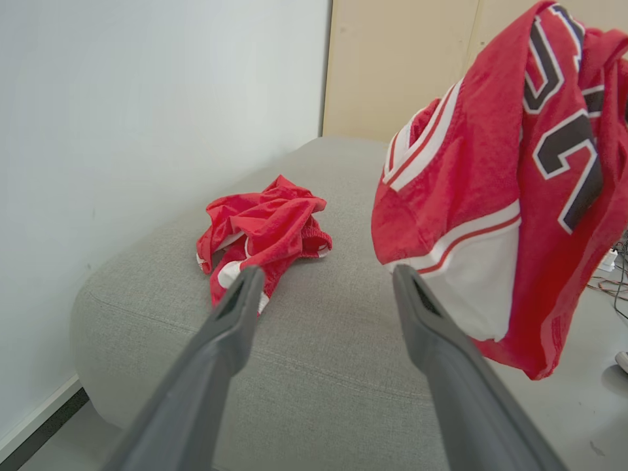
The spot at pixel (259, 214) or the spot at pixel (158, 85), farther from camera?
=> the spot at pixel (158, 85)
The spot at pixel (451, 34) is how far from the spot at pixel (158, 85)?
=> roughly 116.1 cm
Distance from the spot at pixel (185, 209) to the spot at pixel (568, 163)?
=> roughly 76.3 cm
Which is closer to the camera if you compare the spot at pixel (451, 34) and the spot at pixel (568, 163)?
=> the spot at pixel (568, 163)
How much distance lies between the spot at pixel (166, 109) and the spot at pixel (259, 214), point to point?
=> roughly 42.1 cm
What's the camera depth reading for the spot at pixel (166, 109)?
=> roughly 66.4 cm
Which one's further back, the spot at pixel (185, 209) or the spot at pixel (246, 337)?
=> the spot at pixel (185, 209)
